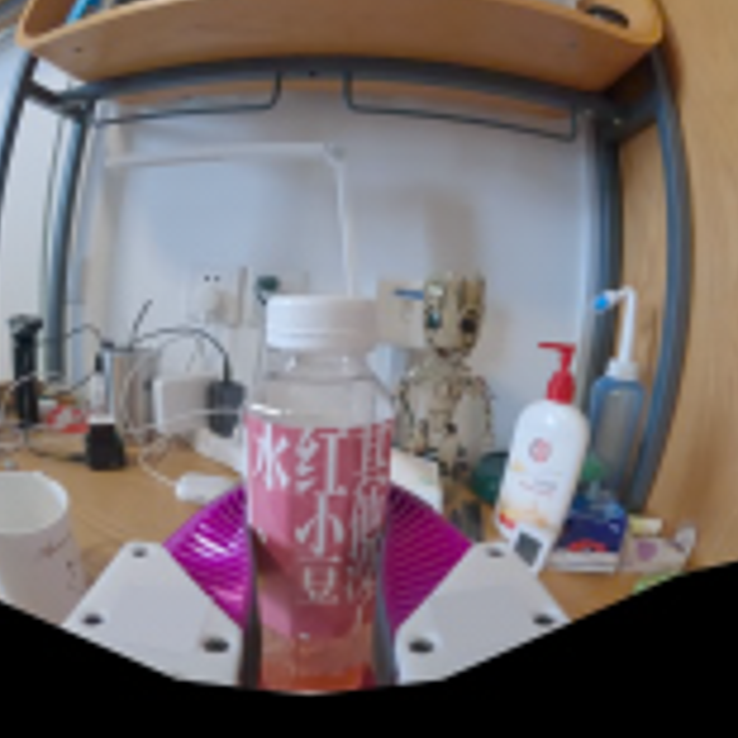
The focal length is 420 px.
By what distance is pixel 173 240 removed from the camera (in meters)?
0.547

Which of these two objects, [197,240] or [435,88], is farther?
[197,240]

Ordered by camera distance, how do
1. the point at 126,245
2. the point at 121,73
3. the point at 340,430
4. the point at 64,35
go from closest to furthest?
1. the point at 340,430
2. the point at 64,35
3. the point at 121,73
4. the point at 126,245

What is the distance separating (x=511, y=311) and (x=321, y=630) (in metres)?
0.515

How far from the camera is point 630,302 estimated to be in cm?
39.1

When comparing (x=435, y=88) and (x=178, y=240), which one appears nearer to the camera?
(x=435, y=88)

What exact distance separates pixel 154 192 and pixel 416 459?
53.1cm

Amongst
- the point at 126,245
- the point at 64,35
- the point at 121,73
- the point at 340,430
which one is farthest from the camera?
the point at 126,245

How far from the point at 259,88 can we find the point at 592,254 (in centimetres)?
52.3

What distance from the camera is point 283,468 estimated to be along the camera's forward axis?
10.6 centimetres

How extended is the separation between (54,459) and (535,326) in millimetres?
645

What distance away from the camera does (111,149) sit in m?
0.523

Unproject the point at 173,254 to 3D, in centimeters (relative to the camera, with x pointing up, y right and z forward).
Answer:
(16.5, -28.6, 55.1)

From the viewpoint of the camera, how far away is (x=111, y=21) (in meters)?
0.255

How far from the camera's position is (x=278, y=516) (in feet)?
0.356

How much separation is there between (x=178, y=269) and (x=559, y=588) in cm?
61.9

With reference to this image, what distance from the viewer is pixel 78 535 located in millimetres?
273

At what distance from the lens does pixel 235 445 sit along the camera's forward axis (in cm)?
46.6

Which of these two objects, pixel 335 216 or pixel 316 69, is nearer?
pixel 316 69

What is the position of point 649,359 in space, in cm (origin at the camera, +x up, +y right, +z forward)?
(-0.1, 35.4, 43.0)

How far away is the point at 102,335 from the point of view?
0.577 meters

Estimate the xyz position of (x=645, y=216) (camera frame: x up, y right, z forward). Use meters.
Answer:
(0.180, 0.373, 0.428)

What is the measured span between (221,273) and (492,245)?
1.258 ft
